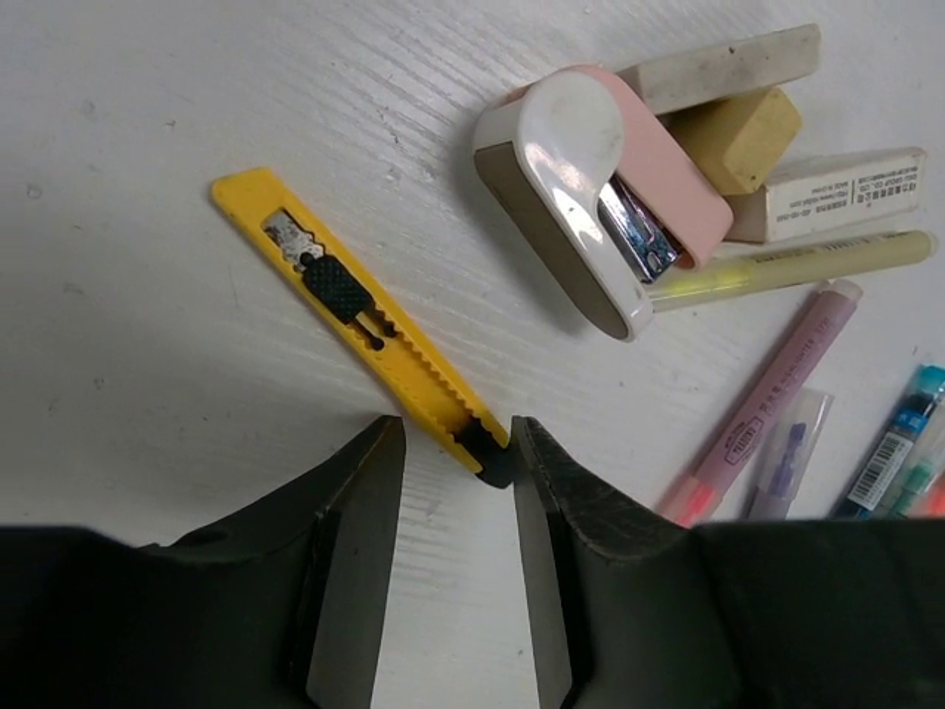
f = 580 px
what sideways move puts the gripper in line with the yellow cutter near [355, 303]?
2.3cm to the left.
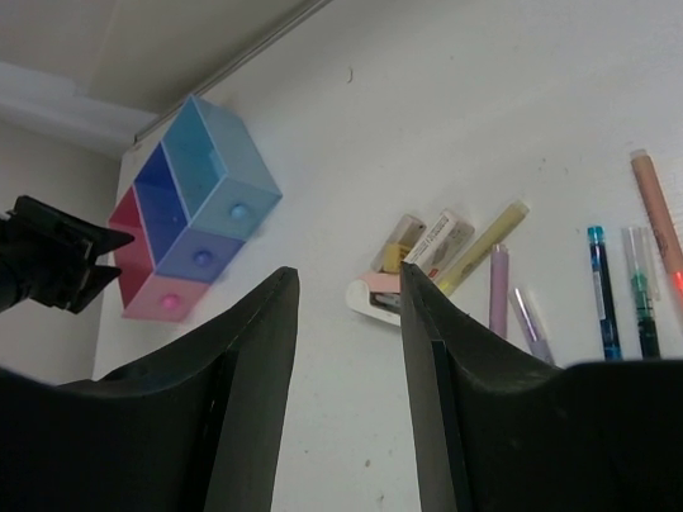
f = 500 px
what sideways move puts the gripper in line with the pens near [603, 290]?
15.2cm to the right.
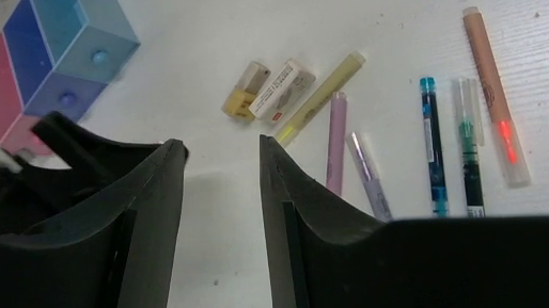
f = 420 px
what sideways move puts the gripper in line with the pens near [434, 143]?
13.9cm to the right.
